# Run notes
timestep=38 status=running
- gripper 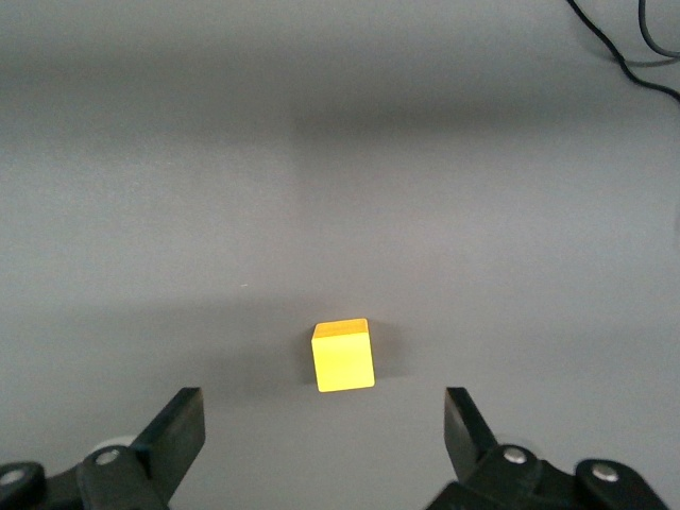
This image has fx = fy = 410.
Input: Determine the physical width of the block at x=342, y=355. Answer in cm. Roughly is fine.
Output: Best guess: 5cm.
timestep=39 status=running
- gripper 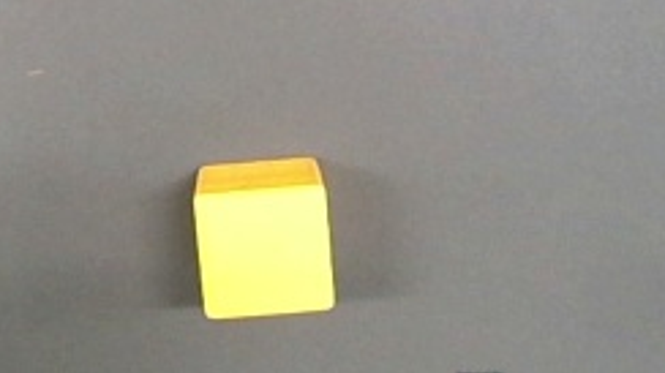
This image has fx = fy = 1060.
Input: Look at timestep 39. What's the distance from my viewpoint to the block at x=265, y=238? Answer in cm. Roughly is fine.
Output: 40cm, roughly.
